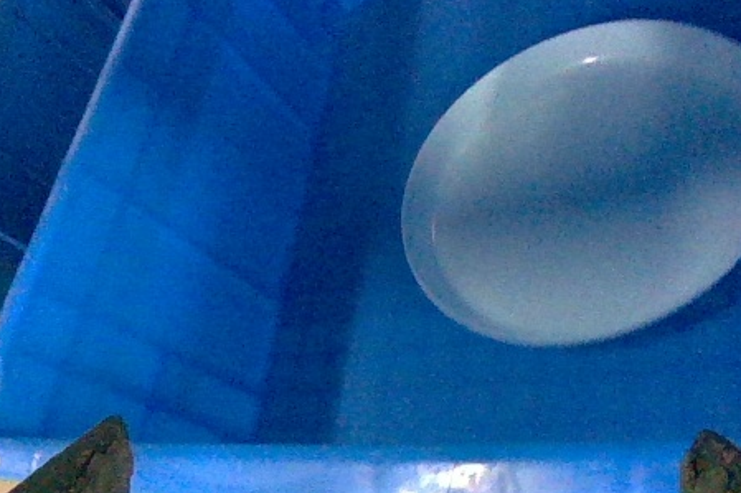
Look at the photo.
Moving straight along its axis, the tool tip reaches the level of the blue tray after 19 cm.
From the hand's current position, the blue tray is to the right.
